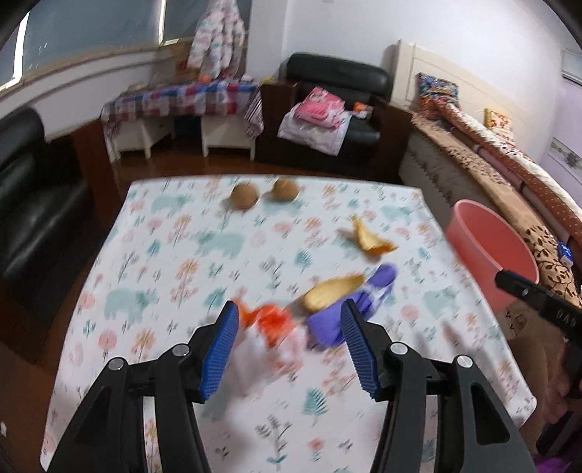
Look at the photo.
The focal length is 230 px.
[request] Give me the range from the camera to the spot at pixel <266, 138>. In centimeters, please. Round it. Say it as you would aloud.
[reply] One hundred thirty-six centimetres.
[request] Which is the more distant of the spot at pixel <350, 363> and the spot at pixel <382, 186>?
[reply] The spot at pixel <382, 186>.
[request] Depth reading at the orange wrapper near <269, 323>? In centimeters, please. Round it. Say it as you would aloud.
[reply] Sixteen centimetres.
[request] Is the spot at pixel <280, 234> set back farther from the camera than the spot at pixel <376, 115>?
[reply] No.
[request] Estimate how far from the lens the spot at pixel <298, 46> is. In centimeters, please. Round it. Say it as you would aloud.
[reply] One hundred forty-five centimetres.
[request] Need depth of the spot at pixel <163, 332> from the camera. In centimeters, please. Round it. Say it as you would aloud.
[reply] Eighteen centimetres.
